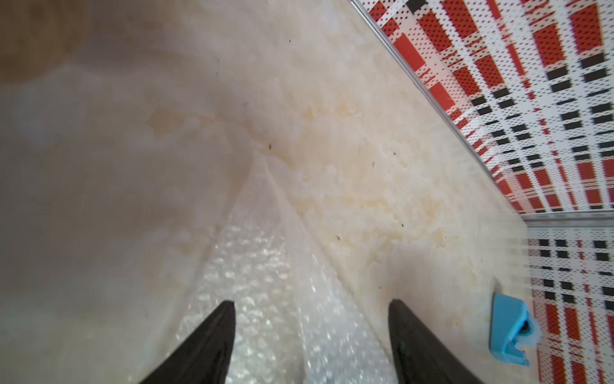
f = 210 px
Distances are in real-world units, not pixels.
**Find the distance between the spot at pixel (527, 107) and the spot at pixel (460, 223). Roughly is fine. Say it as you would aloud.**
Two hundred forty-six millimetres

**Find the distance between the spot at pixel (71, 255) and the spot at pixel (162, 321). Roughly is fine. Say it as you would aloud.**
Fifty-four millimetres

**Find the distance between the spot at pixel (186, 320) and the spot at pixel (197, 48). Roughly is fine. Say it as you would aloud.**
One hundred sixty-six millimetres

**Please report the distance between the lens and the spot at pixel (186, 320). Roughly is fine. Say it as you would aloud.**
One hundred twenty-six millimetres

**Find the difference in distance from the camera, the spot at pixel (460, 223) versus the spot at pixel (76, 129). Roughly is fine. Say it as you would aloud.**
Two hundred fifty-three millimetres

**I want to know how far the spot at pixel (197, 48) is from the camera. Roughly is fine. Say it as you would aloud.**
One hundred fifty millimetres

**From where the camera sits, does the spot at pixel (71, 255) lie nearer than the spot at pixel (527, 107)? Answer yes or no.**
Yes

